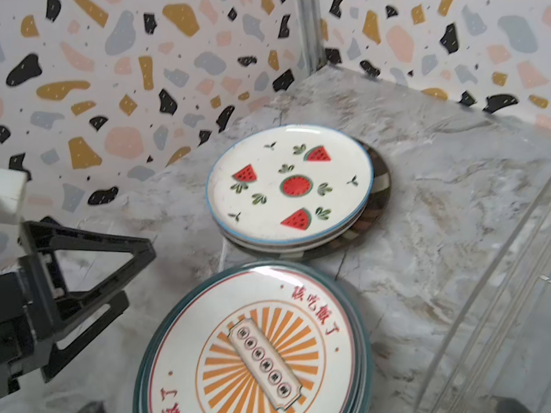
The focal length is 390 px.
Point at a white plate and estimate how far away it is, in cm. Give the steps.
Pixel: (289, 185)
Edge pixels: (206, 194), (372, 176)
Size in the image = √((372 − 206)² + (194 − 176)²) = 167 px
Actual size ≈ 20.3 cm
Distance from the camera = focal length × actual size ÷ size in the image = 390 × 20.3 ÷ 167 = 47.4 cm
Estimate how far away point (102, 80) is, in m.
0.579
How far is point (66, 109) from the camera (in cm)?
56.1
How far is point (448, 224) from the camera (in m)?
0.445
